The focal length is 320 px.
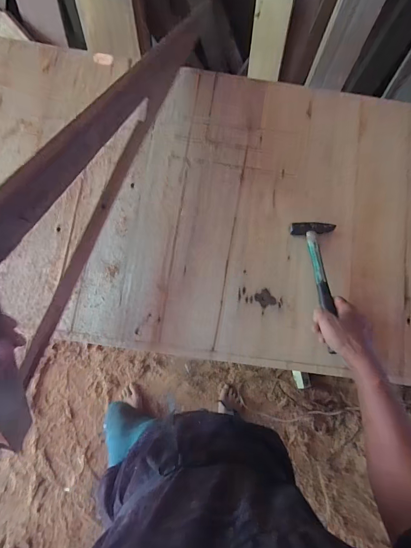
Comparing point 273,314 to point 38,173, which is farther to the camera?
point 273,314

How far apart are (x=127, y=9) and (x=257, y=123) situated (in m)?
0.681

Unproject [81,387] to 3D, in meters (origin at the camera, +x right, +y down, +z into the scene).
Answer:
(-0.505, 0.469, 1.266)

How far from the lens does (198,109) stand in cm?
71.5

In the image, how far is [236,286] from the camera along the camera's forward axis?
620mm

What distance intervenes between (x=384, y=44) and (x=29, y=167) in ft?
4.491

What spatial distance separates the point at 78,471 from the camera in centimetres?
113.9

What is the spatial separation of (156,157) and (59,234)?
245mm

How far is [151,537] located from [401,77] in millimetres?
1568

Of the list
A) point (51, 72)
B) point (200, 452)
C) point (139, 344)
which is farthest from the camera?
point (51, 72)

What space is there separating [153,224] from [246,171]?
0.221m

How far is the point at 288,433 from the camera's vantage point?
1209 millimetres

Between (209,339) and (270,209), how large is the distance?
0.959 feet

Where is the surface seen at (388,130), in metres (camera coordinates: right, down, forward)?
(0.389, -0.298, 0.713)

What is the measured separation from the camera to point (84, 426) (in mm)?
1209

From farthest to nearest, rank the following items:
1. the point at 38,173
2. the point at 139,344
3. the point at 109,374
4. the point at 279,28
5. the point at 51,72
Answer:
1. the point at 109,374
2. the point at 279,28
3. the point at 51,72
4. the point at 139,344
5. the point at 38,173

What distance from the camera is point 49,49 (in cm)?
73.7

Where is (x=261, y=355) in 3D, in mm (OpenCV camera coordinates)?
(107, 158, 590)

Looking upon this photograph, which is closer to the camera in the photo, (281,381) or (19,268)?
(19,268)

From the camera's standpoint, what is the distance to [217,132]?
2.309 feet

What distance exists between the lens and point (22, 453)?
1136 mm

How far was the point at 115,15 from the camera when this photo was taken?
42.43 inches

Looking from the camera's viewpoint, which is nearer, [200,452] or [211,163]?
[200,452]
